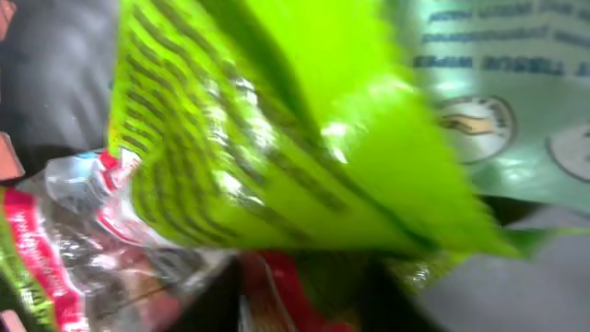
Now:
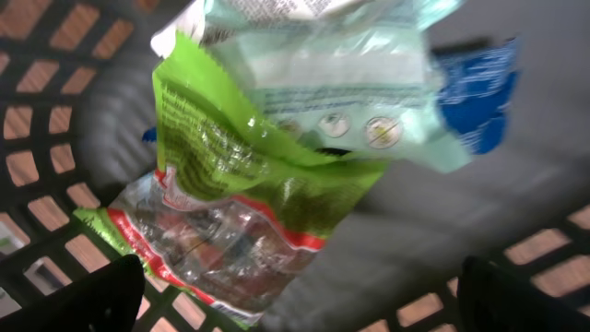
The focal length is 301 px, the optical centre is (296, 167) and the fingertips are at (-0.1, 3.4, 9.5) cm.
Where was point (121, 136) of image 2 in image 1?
[91, 77]
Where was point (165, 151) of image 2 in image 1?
[124, 118]
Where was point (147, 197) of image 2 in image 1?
[78, 195]
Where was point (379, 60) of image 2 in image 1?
out of view
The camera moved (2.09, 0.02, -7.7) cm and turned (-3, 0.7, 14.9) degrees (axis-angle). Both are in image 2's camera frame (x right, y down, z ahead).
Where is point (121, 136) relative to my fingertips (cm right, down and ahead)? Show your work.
Match in image 1: (91, 77)
Lens distortion: small
Corrected for the turn = (91, 77) rotated by (3, -0.7, -14.9) degrees = (64, 117)
Shift in x = 64 - 121 = -57 px
Pixels from centre = 64 - 296 = -232 px
Depth = (focal length * move right - pixels from centre * move ahead) / shift = (301 * 2.09 - (-232) * (-7.7)) / (-57) = (629.09 - 1786.4) / (-57) = -1157.31 / (-57) = 20.3 cm
Right of the camera = (x - centre x) * depth / focal length = (121 - 296) * 20.3 / 301 = -11.8 cm
Down from the camera = (y - centre y) * depth / focal length = (136 - 167) * 20.3 / 301 = -2.1 cm
Offset = (right, down, depth) - fingertips = (-11.8, -2.1, 20.3) - (-0.1, 3.4, 9.5) = (-11.7, -5.5, 10.8) cm
Between the fingers? no
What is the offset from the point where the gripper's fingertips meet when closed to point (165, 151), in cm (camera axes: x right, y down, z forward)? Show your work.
Match in image 1: (124, 118)
Lens distortion: small
Corrected for the turn = (124, 118) rotated by (3, -0.7, -14.9) degrees = (109, 149)
Shift in x = 109 - 165 = -56 px
Pixels from centre = 109 - 296 = -187 px
Depth = (focal length * move right - pixels from centre * move ahead) / shift = (301 * 2.09 - (-187) * (-7.7)) / (-56) = (629.09 - 1439.9) / (-56) = -810.81 / (-56) = 14.5 cm
Right of the camera = (x - centre x) * depth / focal length = (165 - 296) * 14.5 / 301 = -6.3 cm
Down from the camera = (y - centre y) * depth / focal length = (151 - 167) * 14.5 / 301 = -0.8 cm
Offset = (right, down, depth) - fingertips = (-6.3, -0.8, 14.5) - (-0.1, 3.4, 9.5) = (-6.2, -4.2, 5.0) cm
Between the fingers? no
